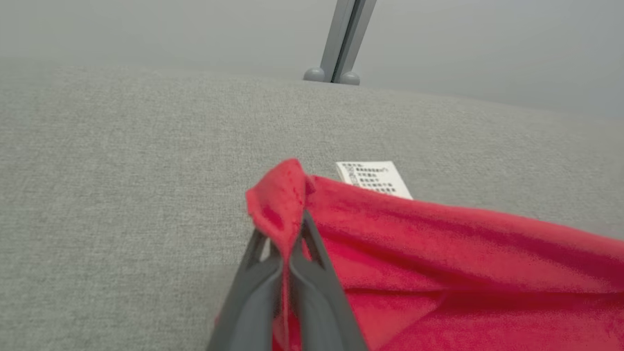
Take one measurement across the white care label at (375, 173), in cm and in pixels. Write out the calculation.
Actual size ≈ 4.9 cm
Opposite edges: (336, 164), (404, 181)
Apparent size = √((404 - 336)² + (181 - 164)²) = 70 px
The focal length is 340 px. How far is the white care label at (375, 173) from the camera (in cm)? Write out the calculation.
Distance from the camera = focal length · actual size / apparent size = 340 · 4.9 / 70 = 23.8 cm
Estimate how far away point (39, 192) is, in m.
0.189
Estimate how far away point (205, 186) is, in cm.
21.0
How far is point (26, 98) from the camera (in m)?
0.253
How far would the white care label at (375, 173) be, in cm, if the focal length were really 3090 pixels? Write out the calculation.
Distance from the camera = focal length · actual size / apparent size = 3090 · 4.9 / 70 = 216.3 cm
